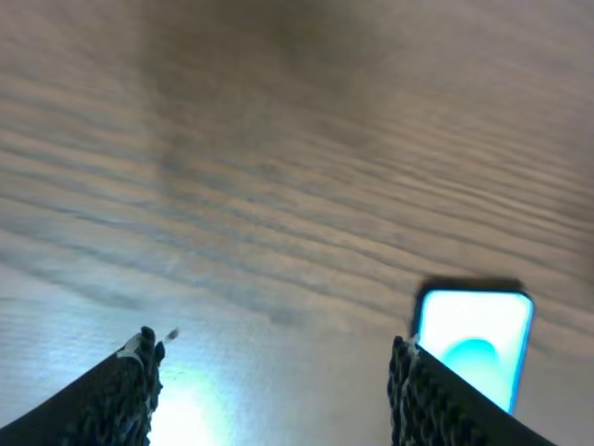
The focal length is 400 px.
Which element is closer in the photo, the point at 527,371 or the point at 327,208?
the point at 327,208

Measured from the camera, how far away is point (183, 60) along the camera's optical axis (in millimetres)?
180

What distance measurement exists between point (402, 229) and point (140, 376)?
6.59 inches

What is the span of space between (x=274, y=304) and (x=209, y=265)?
3.9 cm

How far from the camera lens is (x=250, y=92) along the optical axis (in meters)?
0.19

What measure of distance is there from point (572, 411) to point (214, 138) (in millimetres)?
300

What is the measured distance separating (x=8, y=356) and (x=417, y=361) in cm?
18.2

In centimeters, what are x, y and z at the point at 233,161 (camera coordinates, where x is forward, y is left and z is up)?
(19.3, 3.1, 3.0)

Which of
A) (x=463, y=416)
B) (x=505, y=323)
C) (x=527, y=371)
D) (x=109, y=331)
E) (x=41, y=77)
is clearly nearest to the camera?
(x=463, y=416)

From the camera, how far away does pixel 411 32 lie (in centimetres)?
21.1

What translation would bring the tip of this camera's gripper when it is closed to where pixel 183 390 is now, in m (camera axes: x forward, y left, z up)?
(0.106, 0.052, -0.051)

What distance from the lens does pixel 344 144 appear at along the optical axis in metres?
0.21

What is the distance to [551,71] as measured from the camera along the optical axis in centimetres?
23.9

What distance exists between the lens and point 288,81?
0.20 m

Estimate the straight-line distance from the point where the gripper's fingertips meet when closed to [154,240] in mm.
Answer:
114

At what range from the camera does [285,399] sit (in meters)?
0.22

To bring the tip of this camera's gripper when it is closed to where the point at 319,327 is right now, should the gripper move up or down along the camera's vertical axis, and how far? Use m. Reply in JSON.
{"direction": "down", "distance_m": 0.023}

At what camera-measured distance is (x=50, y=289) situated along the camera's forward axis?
6.95 inches

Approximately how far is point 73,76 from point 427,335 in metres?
0.22

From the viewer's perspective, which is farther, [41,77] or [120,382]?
[41,77]

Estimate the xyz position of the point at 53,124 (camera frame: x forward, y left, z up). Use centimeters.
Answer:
(16.8, 10.5, 4.3)

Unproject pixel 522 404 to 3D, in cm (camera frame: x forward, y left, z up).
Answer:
(26.9, -14.8, -11.9)

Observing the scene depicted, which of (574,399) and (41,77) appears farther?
(574,399)

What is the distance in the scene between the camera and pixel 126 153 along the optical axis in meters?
0.18

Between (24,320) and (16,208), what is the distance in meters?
0.05

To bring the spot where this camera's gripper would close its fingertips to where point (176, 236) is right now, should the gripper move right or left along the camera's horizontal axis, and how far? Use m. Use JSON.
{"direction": "left", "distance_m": 0.052}

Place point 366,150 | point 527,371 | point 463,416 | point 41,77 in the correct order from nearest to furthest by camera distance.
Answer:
point 463,416 < point 41,77 < point 366,150 < point 527,371
